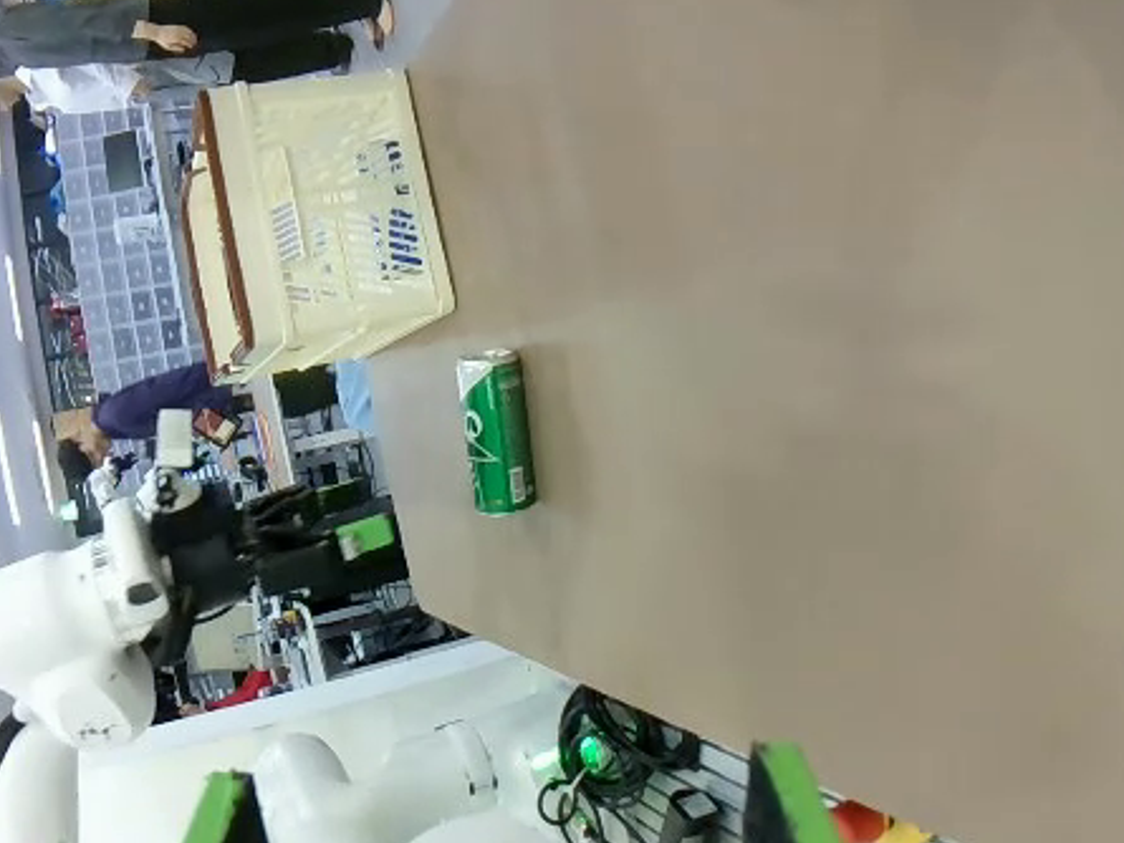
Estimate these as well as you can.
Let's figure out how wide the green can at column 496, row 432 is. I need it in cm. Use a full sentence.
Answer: The green can at column 496, row 432 is approximately 5.1 centimeters in width.
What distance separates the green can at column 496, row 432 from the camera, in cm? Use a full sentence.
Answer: From where the picture was taken, the green can at column 496, row 432 is about 72.3 centimeters away.
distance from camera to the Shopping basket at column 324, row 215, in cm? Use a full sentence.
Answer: In this image, the depth of the Shopping basket at column 324, row 215 is roughly 79.5 centimeters.
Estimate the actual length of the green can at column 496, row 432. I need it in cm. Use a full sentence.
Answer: The longest visible dimension of the green can at column 496, row 432 is 13.3 centimeters.
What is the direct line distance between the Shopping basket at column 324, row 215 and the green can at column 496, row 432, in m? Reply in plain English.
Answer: Straight-line distance, the Shopping basket at column 324, row 215 to the green can at column 496, row 432: 0.262 meters.
